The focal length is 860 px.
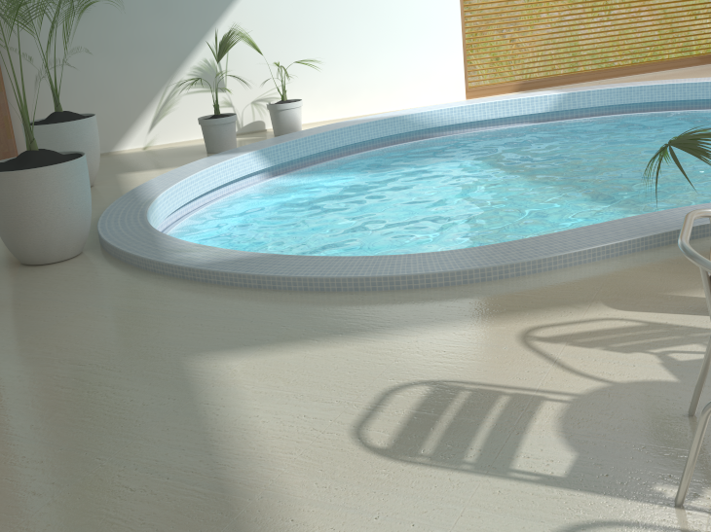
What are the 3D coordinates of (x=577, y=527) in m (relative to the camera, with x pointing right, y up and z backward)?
(0.60, -0.71, -2.42)

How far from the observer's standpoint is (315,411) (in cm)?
320

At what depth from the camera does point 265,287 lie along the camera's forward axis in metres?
4.59

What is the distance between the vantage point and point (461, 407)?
313 centimetres

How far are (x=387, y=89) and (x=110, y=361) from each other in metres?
7.30

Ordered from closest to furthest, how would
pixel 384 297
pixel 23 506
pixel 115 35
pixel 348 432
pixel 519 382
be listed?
pixel 23 506 → pixel 348 432 → pixel 519 382 → pixel 384 297 → pixel 115 35

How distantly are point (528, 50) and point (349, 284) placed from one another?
14594 millimetres

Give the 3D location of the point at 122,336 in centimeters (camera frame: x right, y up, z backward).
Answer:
(-112, -34, -413)

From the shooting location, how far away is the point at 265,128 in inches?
399

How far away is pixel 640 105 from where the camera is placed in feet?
33.9

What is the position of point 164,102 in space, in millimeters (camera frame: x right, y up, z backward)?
(-2180, 1864, -9694)

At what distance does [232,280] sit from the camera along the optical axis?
4.68 metres

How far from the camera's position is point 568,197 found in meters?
6.84

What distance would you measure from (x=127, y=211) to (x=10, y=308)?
181 cm

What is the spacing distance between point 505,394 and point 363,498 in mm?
803

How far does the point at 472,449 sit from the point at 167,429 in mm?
1119

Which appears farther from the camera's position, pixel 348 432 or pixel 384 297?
pixel 384 297

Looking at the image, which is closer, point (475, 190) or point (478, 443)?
point (478, 443)

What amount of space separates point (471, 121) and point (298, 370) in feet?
23.2

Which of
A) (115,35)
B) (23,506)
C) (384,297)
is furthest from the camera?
(115,35)

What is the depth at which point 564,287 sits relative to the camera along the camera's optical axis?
4.20 metres

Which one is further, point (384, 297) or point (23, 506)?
point (384, 297)

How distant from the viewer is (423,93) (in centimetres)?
1066
